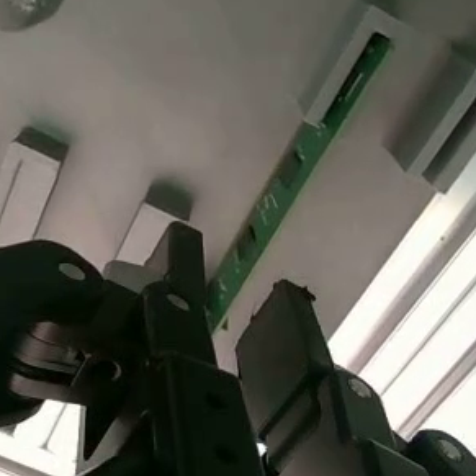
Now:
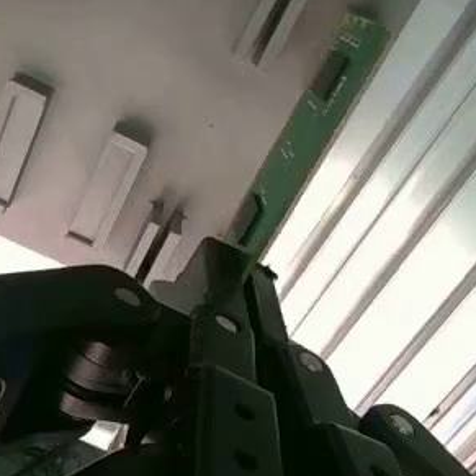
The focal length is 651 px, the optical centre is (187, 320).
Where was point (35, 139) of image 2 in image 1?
[46, 211]
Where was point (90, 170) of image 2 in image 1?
[116, 245]
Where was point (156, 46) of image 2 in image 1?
[196, 94]
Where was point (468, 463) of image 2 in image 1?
out of view
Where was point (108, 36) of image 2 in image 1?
[134, 84]
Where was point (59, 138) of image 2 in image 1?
[76, 208]
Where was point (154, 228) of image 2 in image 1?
hidden
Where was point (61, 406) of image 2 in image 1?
on the gripper
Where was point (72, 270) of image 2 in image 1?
on the gripper
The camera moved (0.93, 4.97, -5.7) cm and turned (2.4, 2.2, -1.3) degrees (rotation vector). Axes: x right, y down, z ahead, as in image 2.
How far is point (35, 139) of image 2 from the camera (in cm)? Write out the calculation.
Match in image 1: (46, 211)
Lens distortion: small
Corrected for the turn = (46, 211) rotated by (-2.4, -2.2, 1.3) degrees = (23, 235)
Disparity in y = 235 − 139 = 96 px
Pixels from centre = 235 − 320 = -85 px
Depth = (focal length × move down − pixels from centre × move ahead) ÷ disparity = (651 × 4.97 − (-85) × (-5.7)) ÷ 96 = (3235.47 − 484.5) ÷ 96 = 2750.97 ÷ 96 = 28.7 cm
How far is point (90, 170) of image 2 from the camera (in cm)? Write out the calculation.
Match in image 1: (116, 245)
Lens distortion: small
Corrected for the turn = (116, 245) rotated by (-2.4, -2.2, 1.3) degrees = (92, 270)
Disparity in y = 270 − 170 = 100 px
Pixels from centre = 270 − 320 = -50 px
Depth = (focal length × move down − pixels from centre × move ahead) ÷ disparity = (651 × 4.97 − (-50) × (-5.7)) ÷ 100 = (3235.47 − 285) ÷ 100 = 2950.47 ÷ 100 = 29.5 cm
